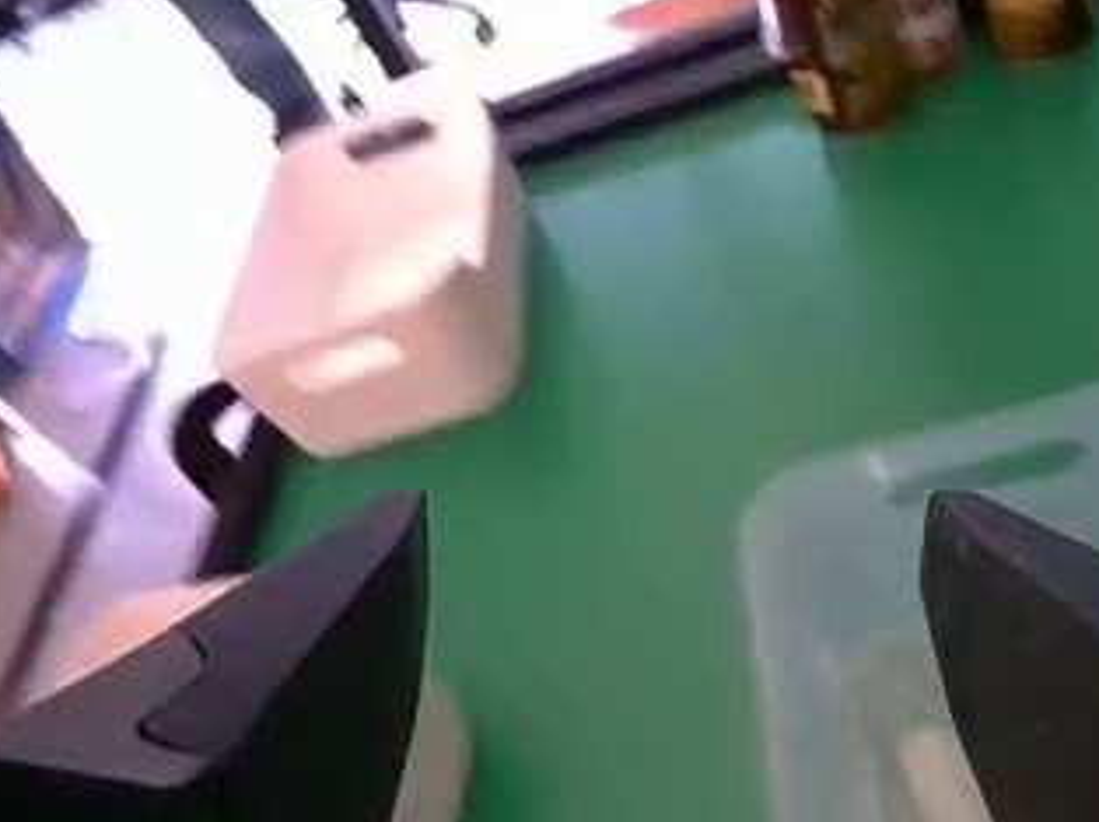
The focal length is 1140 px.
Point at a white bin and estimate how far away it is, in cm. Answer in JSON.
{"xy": [372, 320], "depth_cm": 50.3}
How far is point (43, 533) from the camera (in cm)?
219.3
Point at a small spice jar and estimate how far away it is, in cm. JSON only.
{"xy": [831, 5], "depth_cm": 53.8}
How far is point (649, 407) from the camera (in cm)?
50.5
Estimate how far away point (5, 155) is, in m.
2.754
